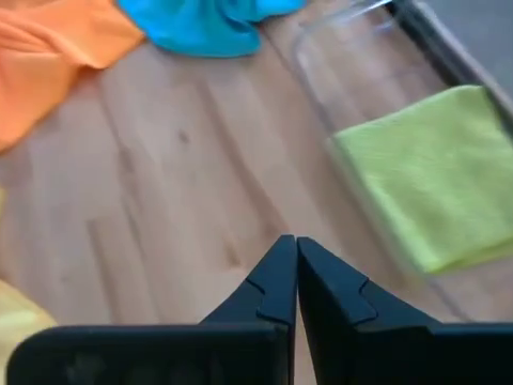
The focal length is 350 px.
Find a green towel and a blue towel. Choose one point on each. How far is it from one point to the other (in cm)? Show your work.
Green towel: pixel (454, 187), depth: about 30.0 cm
Blue towel: pixel (195, 27), depth: about 41.5 cm
Difference in the image plane: about 31.7 cm
Depth difference = 41.5 - 30.0 = 11.5 cm
Distance = sqrt(difference in the image plane^2 + depth difference^2) = sqrt(31.7^2 + 11.5^2) = 33.7 cm
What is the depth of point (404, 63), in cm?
37.9
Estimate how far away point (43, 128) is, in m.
0.409
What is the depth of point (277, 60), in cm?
40.2
